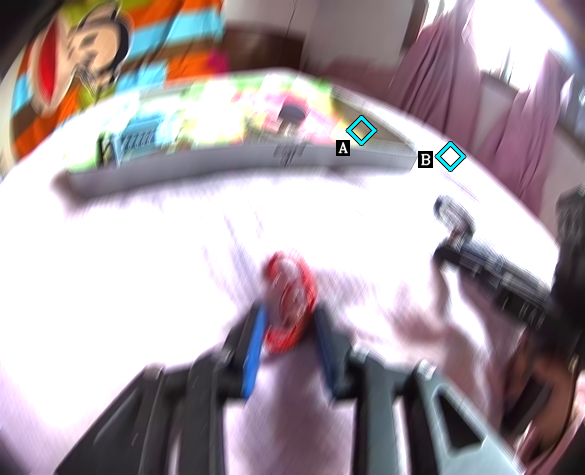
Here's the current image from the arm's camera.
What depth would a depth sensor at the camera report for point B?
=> 272 millimetres.
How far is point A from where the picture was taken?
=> 285 millimetres.
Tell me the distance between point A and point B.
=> 158 millimetres.
